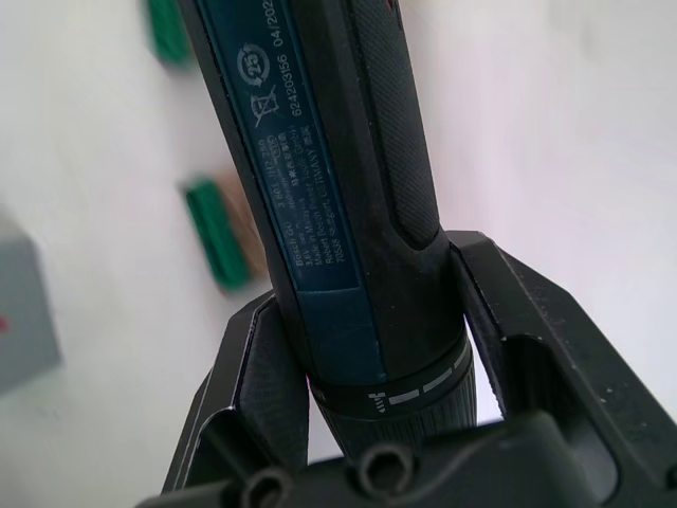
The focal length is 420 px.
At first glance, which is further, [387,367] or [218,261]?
[218,261]

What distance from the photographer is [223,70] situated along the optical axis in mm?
62

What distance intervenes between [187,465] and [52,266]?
17.8 centimetres

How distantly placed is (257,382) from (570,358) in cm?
4.7

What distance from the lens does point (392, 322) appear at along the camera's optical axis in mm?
73

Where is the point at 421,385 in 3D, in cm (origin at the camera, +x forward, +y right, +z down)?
(7.8, 1.5, 2.5)

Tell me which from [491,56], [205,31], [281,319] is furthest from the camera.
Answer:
[491,56]

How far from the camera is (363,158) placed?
64 mm

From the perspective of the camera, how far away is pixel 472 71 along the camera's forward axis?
0.14 metres

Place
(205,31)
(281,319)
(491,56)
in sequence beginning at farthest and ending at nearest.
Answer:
(491,56), (281,319), (205,31)

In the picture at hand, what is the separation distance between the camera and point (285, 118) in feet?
0.20

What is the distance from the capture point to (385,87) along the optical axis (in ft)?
0.21

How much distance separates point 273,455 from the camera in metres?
0.07

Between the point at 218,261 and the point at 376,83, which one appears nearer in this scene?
the point at 376,83

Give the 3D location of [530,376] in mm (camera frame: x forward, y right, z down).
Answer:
(60, 28, 18)

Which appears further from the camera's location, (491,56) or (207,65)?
(491,56)

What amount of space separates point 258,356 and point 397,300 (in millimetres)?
26

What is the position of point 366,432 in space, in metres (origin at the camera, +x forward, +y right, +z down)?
(0.082, 0.005, 0.036)

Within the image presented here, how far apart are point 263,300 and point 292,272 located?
16mm

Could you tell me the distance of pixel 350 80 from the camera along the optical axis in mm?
61

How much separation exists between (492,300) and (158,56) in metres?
0.16

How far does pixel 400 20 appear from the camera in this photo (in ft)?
0.22
